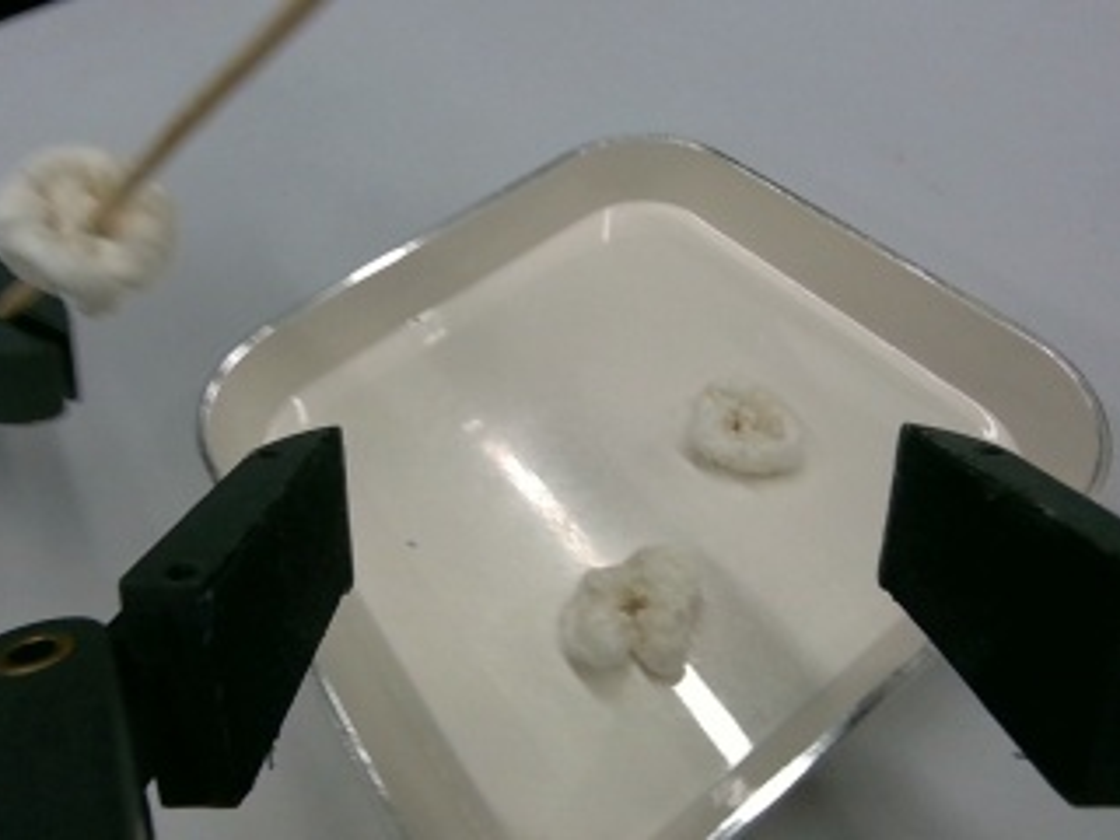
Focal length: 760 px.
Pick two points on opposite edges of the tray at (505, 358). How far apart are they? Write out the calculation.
Actual size ≈ 15.0 cm
Opposite edges: (327, 683), (966, 300)
Size in the image = √((966 - 327)² + (683 - 300)²) = 745 px
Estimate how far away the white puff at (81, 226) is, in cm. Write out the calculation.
Actual size ≈ 2.3 cm
Opposite edges: (39, 290), (120, 168)
Size in the image = √((120 - 39)² + (290 - 168)²) = 146 px
Distance = focal length · actual size / size in the image = 760 · 2.3 / 146 = 12.0 cm
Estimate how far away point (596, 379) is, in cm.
18.2
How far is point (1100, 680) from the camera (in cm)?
6.4
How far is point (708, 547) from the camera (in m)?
0.151
